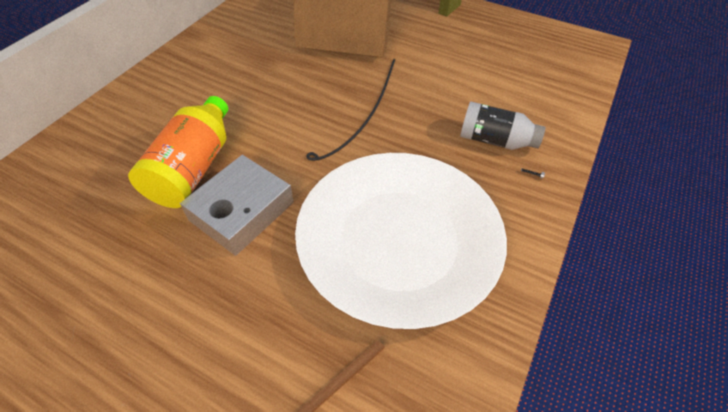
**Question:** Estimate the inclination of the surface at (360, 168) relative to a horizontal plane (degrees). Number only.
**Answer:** 25

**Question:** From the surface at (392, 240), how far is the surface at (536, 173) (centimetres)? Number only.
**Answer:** 22

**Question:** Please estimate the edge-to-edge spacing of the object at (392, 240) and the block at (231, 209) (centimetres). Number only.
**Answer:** 2

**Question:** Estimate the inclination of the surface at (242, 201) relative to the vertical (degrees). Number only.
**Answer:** 90

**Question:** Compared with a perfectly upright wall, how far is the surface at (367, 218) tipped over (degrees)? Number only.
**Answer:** 90

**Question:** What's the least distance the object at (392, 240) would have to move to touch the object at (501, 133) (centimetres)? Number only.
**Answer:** 6

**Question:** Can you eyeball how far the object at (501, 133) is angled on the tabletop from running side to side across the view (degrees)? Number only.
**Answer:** 20

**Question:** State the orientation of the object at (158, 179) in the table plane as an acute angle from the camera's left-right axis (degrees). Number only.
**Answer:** 74

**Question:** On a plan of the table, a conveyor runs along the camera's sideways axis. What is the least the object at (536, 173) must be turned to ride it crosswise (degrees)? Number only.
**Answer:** 69

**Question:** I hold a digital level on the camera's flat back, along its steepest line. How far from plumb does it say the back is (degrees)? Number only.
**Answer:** 53

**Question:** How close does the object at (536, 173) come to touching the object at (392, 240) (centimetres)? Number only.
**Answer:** 8

